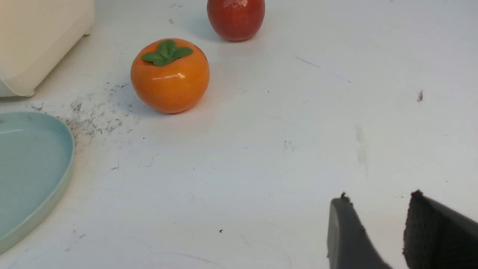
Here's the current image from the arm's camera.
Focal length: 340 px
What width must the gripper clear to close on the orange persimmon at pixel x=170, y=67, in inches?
~3.2 inches
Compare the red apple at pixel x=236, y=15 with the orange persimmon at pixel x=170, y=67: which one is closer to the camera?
the orange persimmon
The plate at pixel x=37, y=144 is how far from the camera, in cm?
~35.1 centimetres
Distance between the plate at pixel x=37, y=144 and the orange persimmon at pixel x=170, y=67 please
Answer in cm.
~15.9 centimetres
